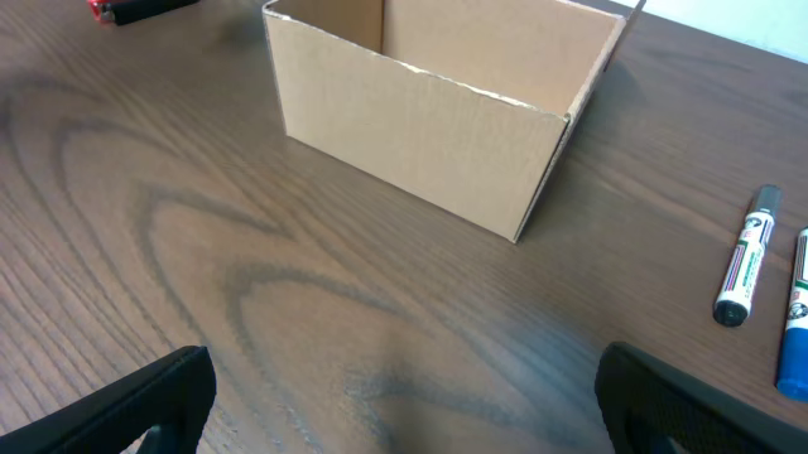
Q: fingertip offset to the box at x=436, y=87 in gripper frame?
right: 18 mm, up: 48 mm, forward: 154 mm

